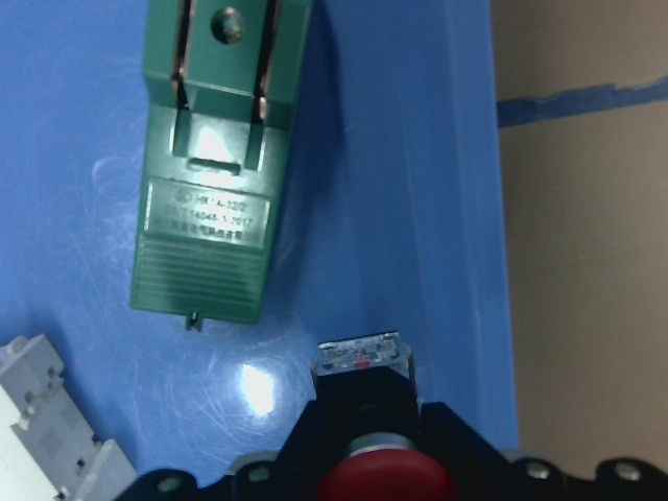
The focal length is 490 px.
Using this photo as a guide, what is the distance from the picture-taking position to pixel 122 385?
206 mm

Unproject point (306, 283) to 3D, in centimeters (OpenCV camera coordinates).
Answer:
(-1.5, 1.4, 20.2)

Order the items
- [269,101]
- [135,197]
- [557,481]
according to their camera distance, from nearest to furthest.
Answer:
[557,481] → [269,101] → [135,197]

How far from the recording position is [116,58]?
6.69 inches

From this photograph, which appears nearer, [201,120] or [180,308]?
[201,120]

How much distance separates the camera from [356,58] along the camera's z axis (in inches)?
6.97

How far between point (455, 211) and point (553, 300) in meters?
0.079

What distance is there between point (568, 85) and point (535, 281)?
84 mm

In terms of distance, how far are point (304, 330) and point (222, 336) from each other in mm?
34

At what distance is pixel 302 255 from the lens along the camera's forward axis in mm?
198

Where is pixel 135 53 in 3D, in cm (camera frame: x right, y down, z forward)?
(-7.2, -6.9, 17.0)

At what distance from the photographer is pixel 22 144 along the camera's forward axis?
0.572 ft

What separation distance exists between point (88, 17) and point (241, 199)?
0.274 ft

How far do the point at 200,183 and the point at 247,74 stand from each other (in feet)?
0.125

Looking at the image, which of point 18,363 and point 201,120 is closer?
point 201,120

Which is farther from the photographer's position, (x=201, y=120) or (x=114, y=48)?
(x=114, y=48)

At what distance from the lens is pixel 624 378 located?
24.1 cm

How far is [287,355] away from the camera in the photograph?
0.693ft

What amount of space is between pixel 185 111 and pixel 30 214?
8.3 cm

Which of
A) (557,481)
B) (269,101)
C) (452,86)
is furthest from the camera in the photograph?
(452,86)

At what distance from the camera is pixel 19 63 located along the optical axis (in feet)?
0.547

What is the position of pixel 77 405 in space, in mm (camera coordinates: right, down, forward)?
(-112, 66, 205)

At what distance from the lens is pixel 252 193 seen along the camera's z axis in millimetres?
157
